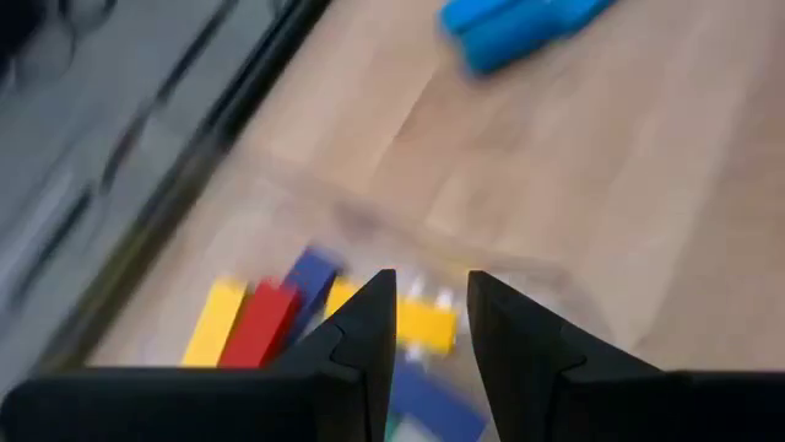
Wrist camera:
- Going sideways from the right border of the picture to the red block at column 271, row 307, would the path cross the blue bar block at column 423, row 399's horizontal position?
= yes
- Which side edge of the image does the blue bar block at column 423, row 399 fail to be nearer to than the red block at column 271, row 307, left or right?
= left
- Ranking the objects by how close they appear to the image's bottom edge, closest first, does the blue bar block at column 423, row 399 rank above the red block at column 271, row 307?
= yes
